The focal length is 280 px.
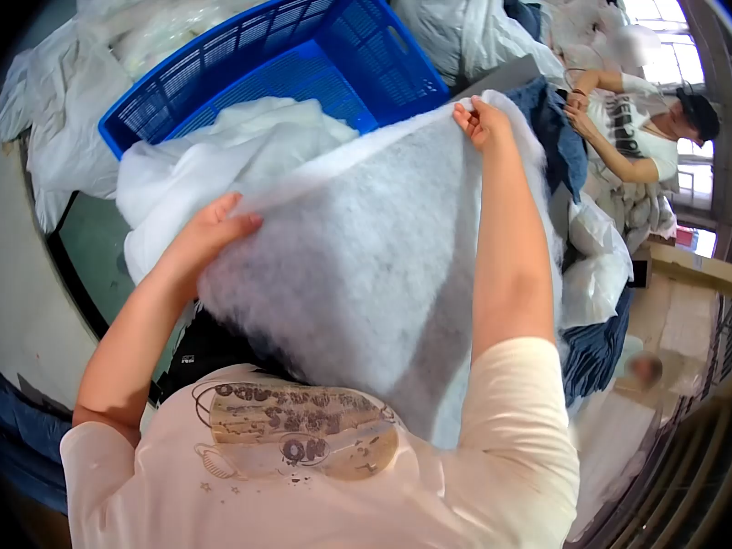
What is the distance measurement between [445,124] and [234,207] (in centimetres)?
34.6

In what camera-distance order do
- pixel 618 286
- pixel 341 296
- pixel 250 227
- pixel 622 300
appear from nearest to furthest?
pixel 250 227
pixel 341 296
pixel 618 286
pixel 622 300

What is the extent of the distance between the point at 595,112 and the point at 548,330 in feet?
3.472

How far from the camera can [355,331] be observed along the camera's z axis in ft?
1.000

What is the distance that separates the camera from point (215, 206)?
0.260m

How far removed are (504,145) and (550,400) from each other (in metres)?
0.341

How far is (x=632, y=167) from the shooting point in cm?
59.9

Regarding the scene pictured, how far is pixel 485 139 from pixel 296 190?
0.293 meters

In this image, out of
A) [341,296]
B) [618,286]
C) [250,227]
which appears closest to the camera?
[250,227]

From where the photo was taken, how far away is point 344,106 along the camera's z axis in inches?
47.61

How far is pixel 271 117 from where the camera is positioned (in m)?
0.922

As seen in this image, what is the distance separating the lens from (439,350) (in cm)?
37.7

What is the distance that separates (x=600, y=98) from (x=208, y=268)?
134.9 centimetres

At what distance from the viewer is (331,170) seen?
0.981 feet

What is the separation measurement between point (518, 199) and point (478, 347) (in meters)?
0.192

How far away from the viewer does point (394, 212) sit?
339 mm

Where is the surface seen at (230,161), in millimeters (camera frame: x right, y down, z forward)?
(-336, -278, 593)

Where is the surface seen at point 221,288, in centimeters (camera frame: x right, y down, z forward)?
(-13.8, 1.3, 24.2)

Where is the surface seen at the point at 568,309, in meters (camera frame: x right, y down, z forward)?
(0.736, 0.127, 0.823)

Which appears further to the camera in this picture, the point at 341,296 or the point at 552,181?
the point at 552,181

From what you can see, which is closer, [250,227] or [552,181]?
[250,227]

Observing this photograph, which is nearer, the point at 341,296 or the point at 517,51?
the point at 341,296

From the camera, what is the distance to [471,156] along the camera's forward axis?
0.443 metres
